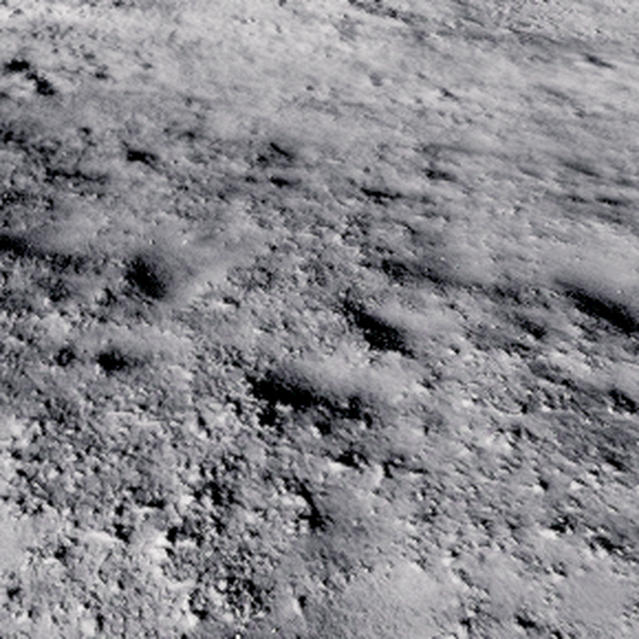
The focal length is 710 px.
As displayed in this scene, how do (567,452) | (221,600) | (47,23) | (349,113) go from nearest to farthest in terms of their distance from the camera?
1. (221,600)
2. (567,452)
3. (349,113)
4. (47,23)

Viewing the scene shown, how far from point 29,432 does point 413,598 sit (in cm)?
275

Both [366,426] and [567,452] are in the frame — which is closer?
[567,452]

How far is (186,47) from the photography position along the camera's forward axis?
16460 mm

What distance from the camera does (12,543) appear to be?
4149 millimetres

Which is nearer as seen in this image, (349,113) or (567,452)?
(567,452)

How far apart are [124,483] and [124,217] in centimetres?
438

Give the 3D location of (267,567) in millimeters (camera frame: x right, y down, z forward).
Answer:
(-229, 1257, 3825)

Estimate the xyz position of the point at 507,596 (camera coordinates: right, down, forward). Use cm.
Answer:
(96, 137, 351)

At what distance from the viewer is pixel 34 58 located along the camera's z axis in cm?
1583

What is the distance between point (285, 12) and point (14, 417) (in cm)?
1680

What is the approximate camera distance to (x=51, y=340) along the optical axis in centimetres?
595

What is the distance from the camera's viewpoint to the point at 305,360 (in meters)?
5.46

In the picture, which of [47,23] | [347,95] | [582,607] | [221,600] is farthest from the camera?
[47,23]

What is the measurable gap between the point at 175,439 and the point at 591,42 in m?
15.4

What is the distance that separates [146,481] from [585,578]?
2546 mm

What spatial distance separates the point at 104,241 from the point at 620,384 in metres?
5.27

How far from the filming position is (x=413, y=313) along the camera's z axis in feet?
19.6

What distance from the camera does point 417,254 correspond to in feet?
23.0

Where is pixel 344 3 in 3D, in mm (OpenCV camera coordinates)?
(799, -9145, 19838)

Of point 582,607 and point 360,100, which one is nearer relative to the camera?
point 582,607

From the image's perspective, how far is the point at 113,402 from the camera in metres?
5.18

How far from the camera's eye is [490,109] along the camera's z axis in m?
11.9
